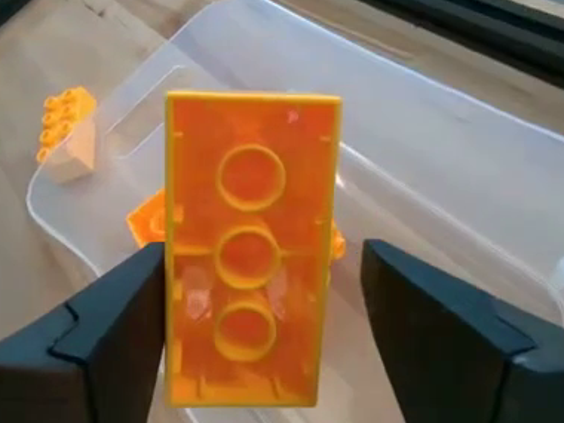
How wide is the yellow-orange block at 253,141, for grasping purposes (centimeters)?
3.1
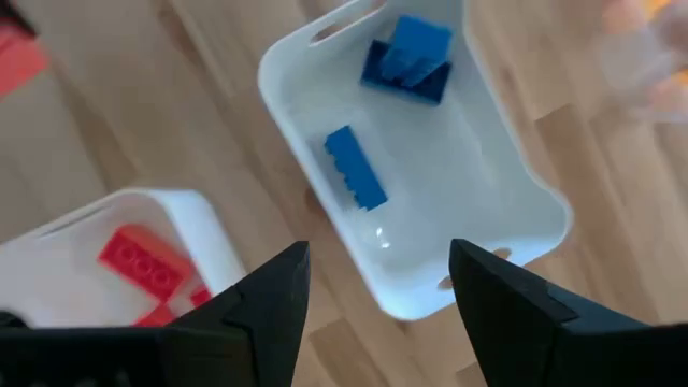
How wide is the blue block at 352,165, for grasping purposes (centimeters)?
2.0
